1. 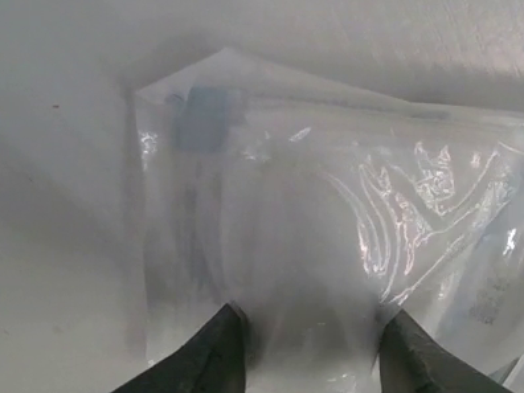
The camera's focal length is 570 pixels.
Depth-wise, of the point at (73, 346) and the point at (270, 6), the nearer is the point at (270, 6).
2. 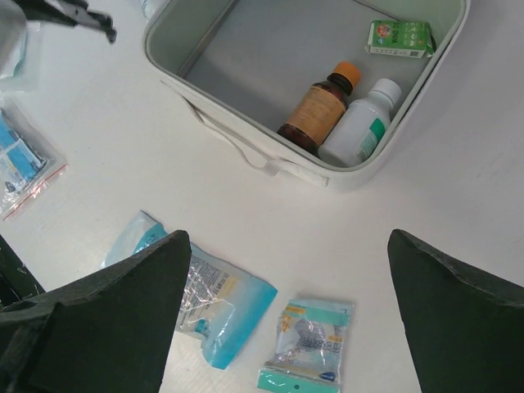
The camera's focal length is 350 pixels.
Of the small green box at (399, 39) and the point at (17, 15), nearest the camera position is the point at (17, 15).
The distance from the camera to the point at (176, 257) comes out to 13.3 cm.
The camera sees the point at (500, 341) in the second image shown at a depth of 6.6 cm.
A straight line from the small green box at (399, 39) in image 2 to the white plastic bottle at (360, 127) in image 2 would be 11.8 cm long.
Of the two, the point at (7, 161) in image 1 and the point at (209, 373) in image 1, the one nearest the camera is the point at (209, 373) in image 1.
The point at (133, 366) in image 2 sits 9.8 cm from the camera.
